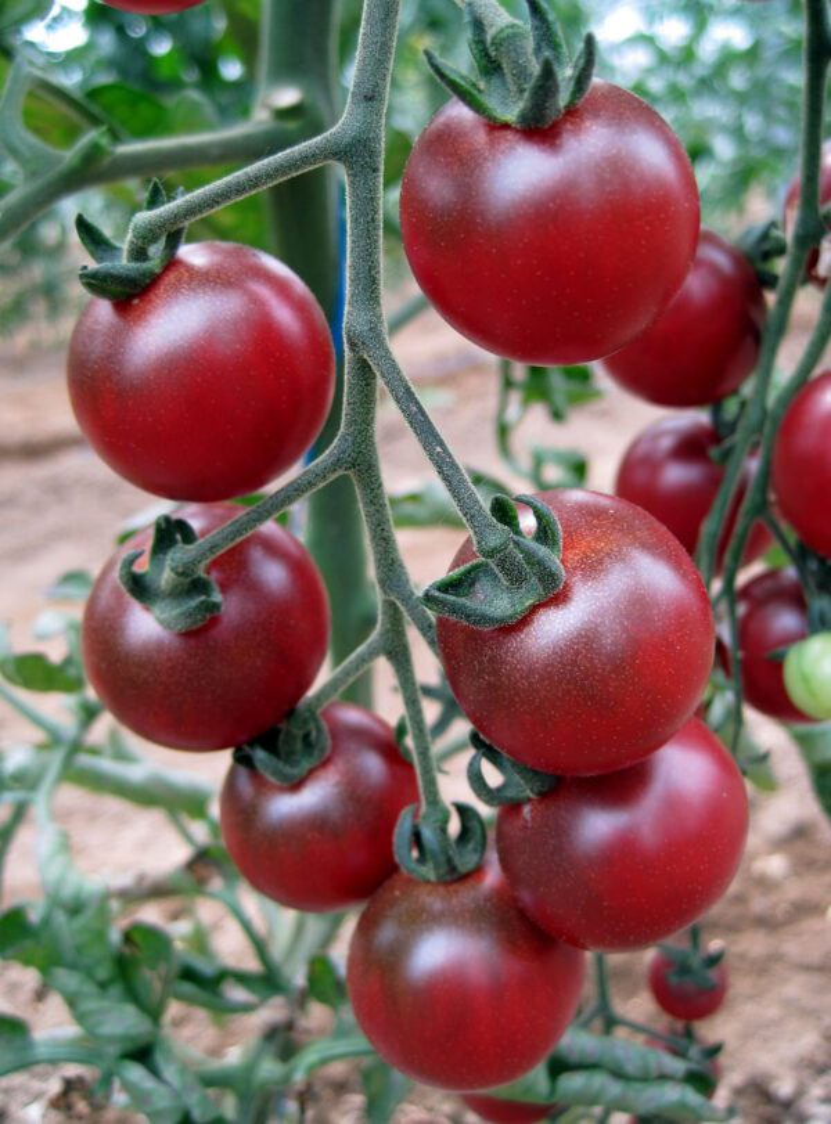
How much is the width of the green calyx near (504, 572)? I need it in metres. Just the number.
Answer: 0.017
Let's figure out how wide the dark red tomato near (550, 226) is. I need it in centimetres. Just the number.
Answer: 3.4
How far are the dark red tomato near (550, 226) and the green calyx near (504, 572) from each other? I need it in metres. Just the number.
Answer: 0.041
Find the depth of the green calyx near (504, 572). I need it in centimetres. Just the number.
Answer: 20.9
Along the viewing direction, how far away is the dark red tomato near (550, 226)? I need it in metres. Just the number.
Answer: 0.200
